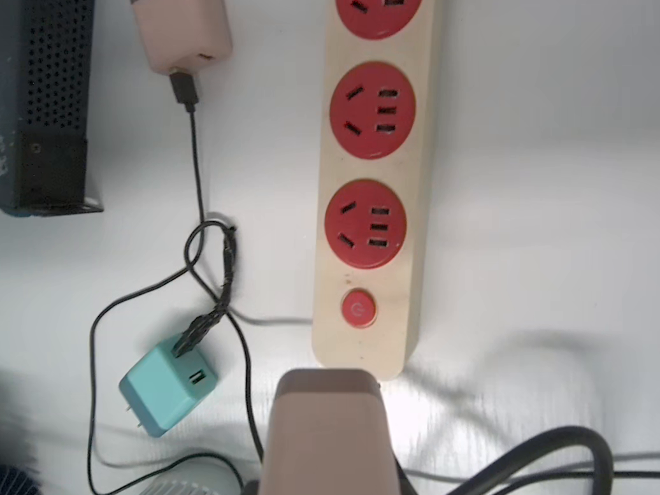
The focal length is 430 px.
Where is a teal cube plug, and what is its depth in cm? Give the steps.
Location: (164, 385)
Edge pixels: (142, 357), (190, 410)
Apparent span = sqrt((190 - 142)^2 + (410 - 357)^2) = 72 px
True span: about 4.1 cm
Distance = focal length * true span / apparent span = 430 * 4.1 / 72 = 24.5 cm
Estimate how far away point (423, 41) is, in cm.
17.0
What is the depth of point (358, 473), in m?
0.077
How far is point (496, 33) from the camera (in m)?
0.186
